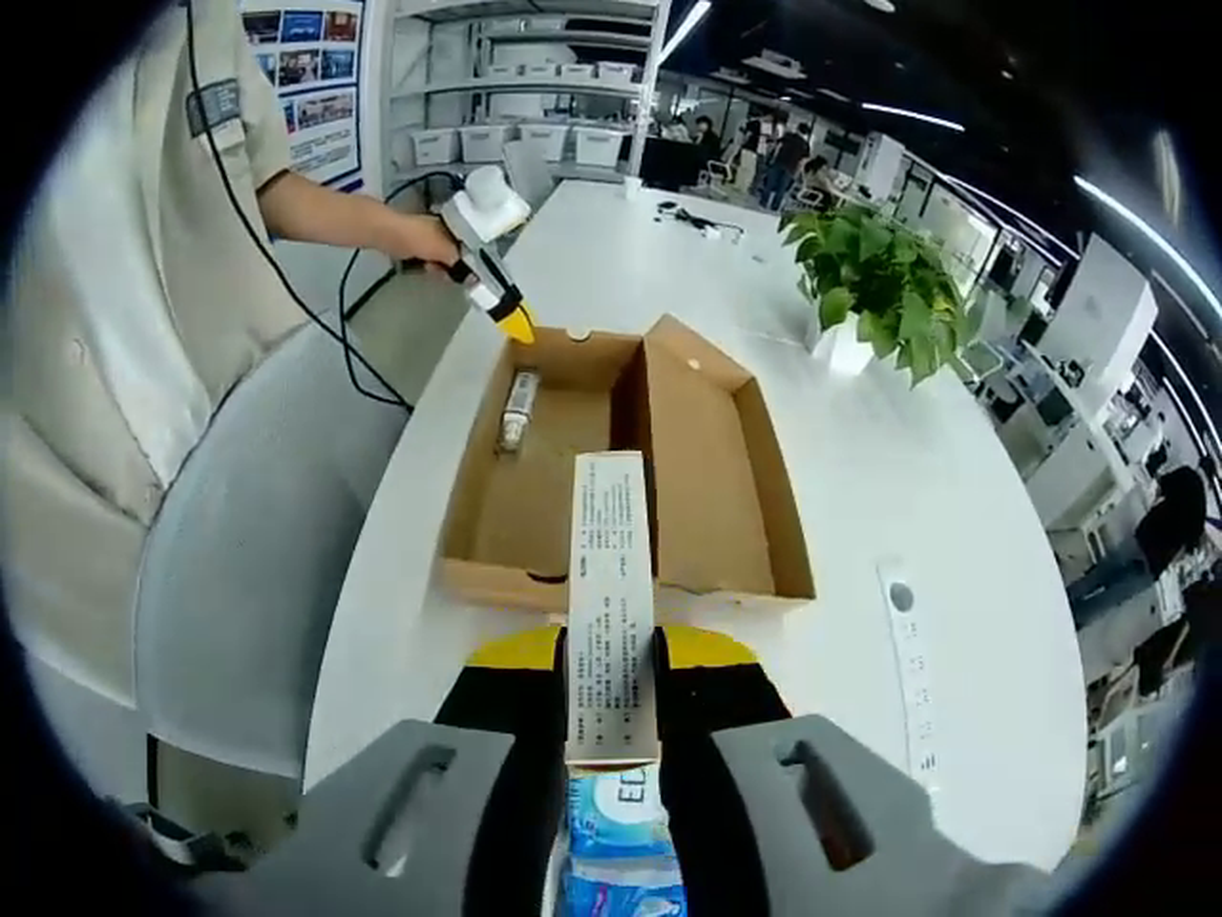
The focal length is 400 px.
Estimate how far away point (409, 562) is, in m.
0.330
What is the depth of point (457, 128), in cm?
162.9
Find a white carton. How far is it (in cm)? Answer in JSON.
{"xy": [613, 705], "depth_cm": 9.9}
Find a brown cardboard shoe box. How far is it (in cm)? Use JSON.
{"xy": [663, 396], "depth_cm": 39.9}
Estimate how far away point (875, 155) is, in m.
3.698
